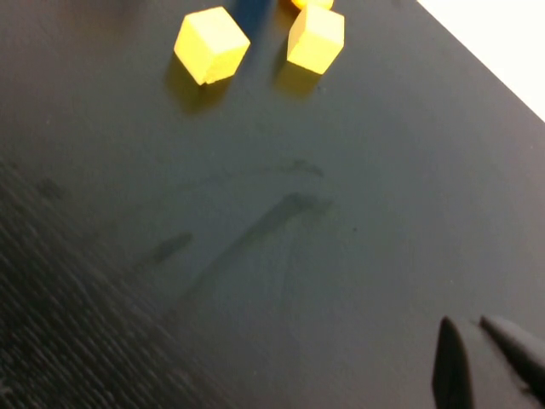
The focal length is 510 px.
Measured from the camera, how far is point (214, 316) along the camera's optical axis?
0.311 meters

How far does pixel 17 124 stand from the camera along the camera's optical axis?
1.022ft

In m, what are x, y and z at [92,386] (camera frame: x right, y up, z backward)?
(-0.089, -0.090, -0.266)

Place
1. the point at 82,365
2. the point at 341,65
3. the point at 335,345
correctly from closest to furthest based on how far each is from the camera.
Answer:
the point at 82,365 → the point at 335,345 → the point at 341,65

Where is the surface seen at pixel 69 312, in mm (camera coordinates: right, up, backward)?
(-105, -54, -277)

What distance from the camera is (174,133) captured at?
35.9 centimetres

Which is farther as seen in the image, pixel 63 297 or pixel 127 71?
pixel 127 71

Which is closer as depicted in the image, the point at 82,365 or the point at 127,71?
the point at 82,365

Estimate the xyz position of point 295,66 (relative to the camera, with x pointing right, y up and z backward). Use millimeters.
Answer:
(26, 125, -449)

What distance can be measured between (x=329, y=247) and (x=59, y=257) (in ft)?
0.607

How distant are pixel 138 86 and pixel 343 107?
18.2 cm

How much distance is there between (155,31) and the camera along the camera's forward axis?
0.393 m

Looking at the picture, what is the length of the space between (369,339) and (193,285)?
130mm

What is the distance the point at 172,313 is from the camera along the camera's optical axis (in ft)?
0.986

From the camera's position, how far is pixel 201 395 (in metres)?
0.287

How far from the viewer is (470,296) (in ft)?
1.377

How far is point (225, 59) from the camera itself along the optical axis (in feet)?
1.251

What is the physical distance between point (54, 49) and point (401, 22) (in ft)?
1.237

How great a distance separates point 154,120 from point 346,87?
0.193 metres

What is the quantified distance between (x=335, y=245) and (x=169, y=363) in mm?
153

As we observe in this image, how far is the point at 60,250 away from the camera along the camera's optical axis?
290mm

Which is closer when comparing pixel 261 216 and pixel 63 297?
pixel 63 297

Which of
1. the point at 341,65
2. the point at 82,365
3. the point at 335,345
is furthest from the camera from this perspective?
the point at 341,65
